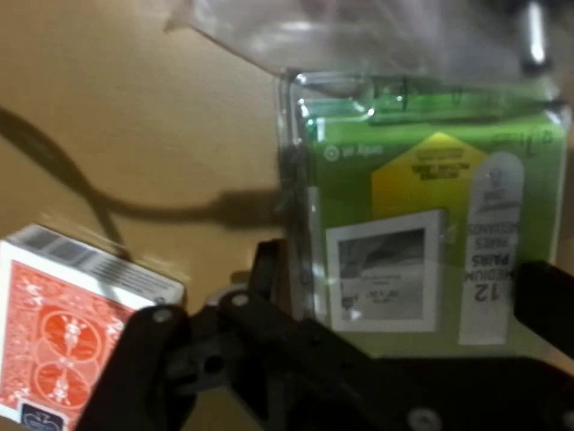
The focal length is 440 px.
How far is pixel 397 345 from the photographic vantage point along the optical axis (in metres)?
0.155

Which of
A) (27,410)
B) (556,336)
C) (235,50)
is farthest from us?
(27,410)

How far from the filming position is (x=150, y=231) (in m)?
0.187

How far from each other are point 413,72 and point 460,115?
0.024 metres

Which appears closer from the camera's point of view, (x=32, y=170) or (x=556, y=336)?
(x=556, y=336)

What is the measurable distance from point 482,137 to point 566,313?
58mm

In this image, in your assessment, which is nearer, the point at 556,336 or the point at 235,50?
the point at 556,336

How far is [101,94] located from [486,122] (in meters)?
0.138

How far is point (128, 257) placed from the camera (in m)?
0.191

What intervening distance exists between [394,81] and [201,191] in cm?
8.4

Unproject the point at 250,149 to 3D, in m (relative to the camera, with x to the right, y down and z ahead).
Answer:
(-0.013, -0.025, 0.167)

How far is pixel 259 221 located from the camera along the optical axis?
17.6cm

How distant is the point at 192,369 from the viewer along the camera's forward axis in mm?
113

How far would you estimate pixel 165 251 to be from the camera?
7.37 inches

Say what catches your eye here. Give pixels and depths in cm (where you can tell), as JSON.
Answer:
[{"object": "red card box", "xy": [63, 341], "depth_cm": 18.6}, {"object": "cable", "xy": [47, 140]}, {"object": "packet", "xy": [430, 174], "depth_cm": 13.5}]

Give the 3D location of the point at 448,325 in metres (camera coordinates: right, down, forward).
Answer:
(0.057, 0.039, 0.151)

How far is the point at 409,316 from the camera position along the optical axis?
5.95 inches

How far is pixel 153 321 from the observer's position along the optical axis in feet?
0.347
